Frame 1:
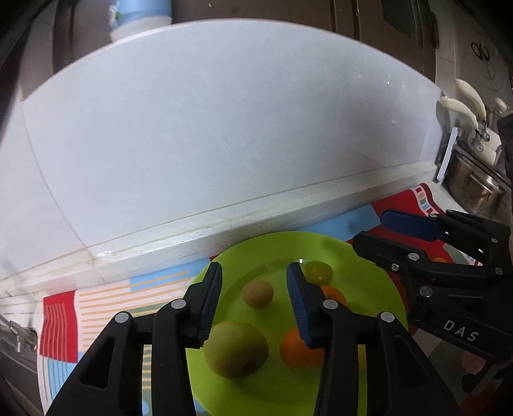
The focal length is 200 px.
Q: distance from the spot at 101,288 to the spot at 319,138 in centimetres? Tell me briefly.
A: About 31.8 cm, straight-line.
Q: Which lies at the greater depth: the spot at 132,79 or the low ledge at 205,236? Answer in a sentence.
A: My answer is the low ledge at 205,236.
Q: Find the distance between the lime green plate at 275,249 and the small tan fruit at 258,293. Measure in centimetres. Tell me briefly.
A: ~6.3 cm
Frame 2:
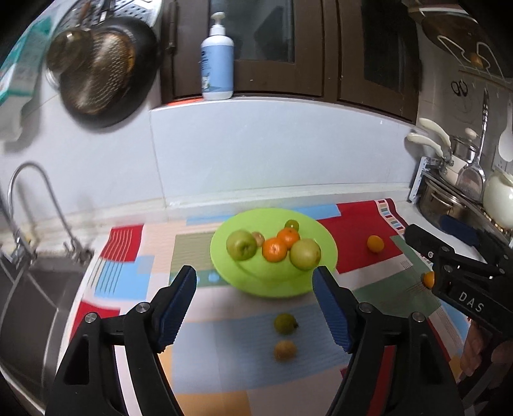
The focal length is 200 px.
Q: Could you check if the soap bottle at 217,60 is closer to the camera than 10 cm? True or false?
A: false
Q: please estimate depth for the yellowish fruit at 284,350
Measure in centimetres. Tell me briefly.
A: Approximately 18.0 cm.
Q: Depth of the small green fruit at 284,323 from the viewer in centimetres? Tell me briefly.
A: Roughly 21.0 cm from the viewpoint.
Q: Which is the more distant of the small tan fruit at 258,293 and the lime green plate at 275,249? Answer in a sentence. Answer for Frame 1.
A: The farther one is the lime green plate.
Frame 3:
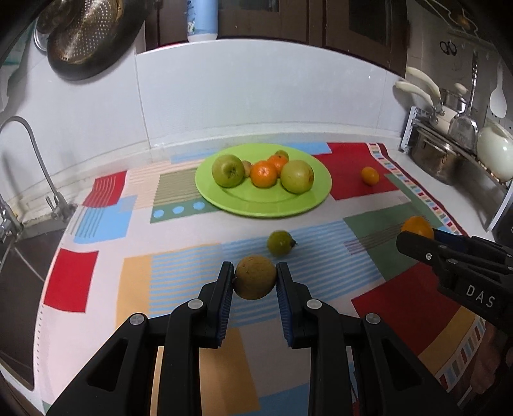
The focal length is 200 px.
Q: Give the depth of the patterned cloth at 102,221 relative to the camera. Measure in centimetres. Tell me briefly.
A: Close to 25.1 cm.
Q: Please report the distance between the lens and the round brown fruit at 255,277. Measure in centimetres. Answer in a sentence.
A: Its depth is about 10.0 cm.
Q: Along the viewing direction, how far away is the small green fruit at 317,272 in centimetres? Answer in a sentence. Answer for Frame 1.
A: I'd say 18.0 cm.
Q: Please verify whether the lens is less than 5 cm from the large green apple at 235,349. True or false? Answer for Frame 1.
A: false
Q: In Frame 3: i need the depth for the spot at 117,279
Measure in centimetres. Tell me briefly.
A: Depth: 18.1 cm.
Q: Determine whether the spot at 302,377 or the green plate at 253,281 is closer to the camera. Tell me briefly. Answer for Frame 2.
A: The spot at 302,377, by the look of it.
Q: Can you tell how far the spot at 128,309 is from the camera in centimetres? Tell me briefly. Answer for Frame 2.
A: 23.1 cm.
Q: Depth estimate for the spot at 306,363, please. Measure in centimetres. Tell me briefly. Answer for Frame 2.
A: 18.2 cm from the camera.
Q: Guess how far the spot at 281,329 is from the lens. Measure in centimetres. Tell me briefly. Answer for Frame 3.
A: Depth: 15.3 cm.
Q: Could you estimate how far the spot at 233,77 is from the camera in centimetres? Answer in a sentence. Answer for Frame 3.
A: It's about 30.2 cm away.
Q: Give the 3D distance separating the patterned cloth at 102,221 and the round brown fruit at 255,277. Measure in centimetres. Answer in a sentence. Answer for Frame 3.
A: It comes to 29.1 cm.
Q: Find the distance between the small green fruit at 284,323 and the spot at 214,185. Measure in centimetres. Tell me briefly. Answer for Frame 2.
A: Estimated: 29.4 cm.
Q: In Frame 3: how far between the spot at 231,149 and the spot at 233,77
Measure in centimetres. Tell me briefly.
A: Looks like 14.9 cm.
